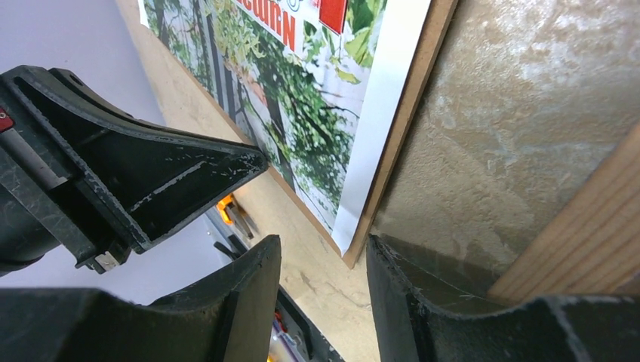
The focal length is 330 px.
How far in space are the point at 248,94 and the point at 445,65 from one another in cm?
13.2

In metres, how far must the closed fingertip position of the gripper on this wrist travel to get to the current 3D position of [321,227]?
0.04

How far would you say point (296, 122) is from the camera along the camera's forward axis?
0.16m

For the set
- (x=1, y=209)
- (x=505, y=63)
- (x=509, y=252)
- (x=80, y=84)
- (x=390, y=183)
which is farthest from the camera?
(x=80, y=84)

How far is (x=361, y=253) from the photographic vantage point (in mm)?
170

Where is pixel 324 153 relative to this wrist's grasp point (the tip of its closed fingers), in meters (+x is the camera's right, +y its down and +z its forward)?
(0.001, -0.041, 0.000)

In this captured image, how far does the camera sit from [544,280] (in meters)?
0.09

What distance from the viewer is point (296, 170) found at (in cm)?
18.3

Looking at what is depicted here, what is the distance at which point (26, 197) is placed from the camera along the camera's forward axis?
14.1 cm

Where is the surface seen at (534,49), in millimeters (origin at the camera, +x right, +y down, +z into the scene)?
(44, -29, 68)

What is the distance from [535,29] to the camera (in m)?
0.07

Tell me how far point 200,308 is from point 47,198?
0.13 metres

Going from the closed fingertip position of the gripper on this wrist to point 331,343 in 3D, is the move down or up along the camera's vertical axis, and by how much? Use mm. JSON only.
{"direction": "down", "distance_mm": 117}

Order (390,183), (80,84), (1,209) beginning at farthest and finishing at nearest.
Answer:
(80,84) → (1,209) → (390,183)

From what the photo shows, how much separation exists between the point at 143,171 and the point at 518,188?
173 mm

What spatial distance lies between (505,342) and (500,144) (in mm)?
59

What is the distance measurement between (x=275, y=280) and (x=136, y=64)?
0.50 m

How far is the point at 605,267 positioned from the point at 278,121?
0.14 metres

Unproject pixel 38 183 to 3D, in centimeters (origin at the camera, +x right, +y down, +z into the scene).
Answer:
(-12.6, -0.1, 14.2)

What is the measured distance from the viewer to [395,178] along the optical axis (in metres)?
0.12

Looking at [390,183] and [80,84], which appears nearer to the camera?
[390,183]

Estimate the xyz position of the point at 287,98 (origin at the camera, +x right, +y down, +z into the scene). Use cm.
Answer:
(-1.8, -4.1, 15.6)

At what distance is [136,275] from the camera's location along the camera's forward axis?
24.91 inches

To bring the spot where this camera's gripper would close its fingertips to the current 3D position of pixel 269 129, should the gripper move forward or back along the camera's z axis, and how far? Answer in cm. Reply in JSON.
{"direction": "forward", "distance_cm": 4.0}

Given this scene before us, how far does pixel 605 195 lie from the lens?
0.226 feet

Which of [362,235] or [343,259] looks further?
[343,259]

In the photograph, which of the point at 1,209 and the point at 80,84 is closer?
the point at 1,209
